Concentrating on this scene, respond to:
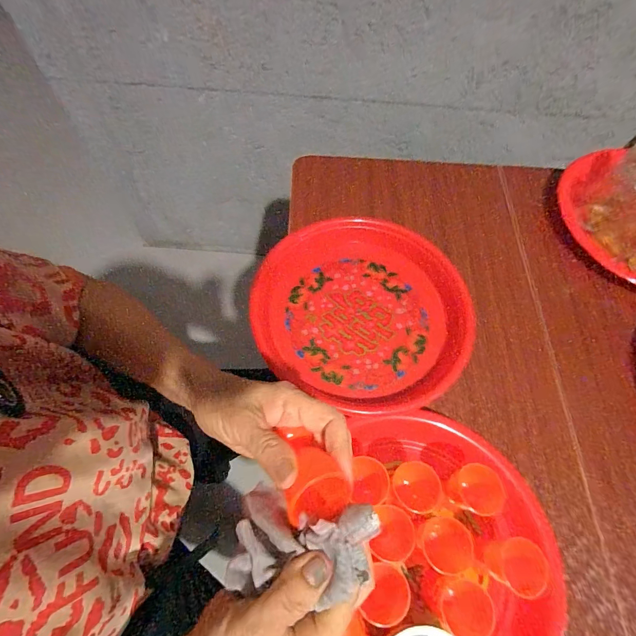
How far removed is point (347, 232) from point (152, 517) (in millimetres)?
410

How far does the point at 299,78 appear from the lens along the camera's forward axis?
2.176 feet

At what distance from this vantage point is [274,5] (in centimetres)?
57.5

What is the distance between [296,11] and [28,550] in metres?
0.739

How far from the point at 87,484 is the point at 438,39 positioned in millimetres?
774

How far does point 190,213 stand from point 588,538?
1019 mm

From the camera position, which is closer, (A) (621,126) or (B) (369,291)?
(B) (369,291)

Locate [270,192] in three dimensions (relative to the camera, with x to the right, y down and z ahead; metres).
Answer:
(-0.122, -0.314, 0.910)

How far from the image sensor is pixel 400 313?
0.451 metres

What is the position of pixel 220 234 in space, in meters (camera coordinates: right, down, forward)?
(-0.292, -0.244, 1.044)

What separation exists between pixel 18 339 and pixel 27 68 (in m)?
0.706

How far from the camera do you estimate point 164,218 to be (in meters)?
0.992

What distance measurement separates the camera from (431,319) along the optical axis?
1.469 ft

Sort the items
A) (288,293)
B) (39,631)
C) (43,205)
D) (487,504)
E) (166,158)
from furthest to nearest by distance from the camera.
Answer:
(43,205)
(166,158)
(288,293)
(487,504)
(39,631)

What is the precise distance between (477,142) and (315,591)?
836 millimetres

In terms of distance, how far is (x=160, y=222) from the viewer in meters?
1.003

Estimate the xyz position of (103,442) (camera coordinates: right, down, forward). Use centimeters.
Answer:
(-17.7, 10.3, 27.8)

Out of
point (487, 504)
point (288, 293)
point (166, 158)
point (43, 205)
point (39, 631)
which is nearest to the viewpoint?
point (39, 631)

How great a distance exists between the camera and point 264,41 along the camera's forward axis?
24.15 inches

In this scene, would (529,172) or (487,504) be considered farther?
(529,172)

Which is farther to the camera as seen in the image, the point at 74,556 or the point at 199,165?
the point at 199,165

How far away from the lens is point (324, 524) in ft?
0.652

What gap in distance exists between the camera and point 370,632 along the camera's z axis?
0.913 feet
